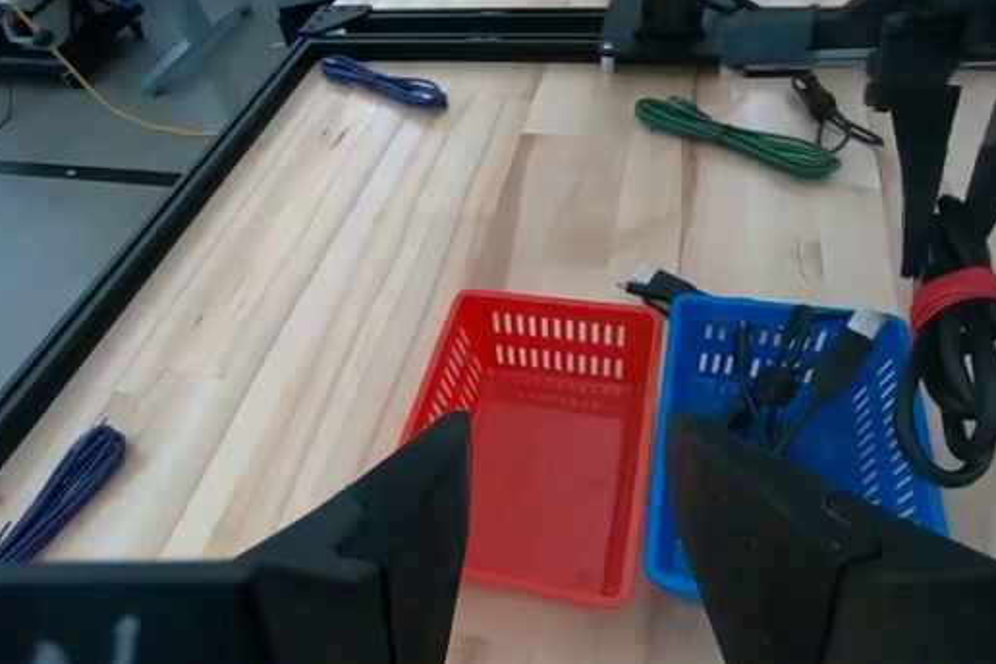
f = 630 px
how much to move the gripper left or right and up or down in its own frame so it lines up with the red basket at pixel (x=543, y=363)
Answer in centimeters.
It's 0.5cm right and 8.8cm down.
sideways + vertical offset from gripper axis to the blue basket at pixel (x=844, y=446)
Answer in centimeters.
Move the gripper 16.1cm right and 11.2cm down.
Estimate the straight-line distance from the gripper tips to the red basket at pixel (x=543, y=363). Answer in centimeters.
Estimated at 26.1cm.
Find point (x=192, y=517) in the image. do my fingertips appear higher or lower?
The fingertips are higher in the image.
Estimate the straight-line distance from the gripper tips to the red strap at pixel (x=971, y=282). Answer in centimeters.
Estimated at 17.3cm.
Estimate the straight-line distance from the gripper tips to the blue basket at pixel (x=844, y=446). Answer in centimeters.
Estimated at 27.3cm.
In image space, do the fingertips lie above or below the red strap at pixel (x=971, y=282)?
In the photo, the fingertips are below the red strap at pixel (x=971, y=282).
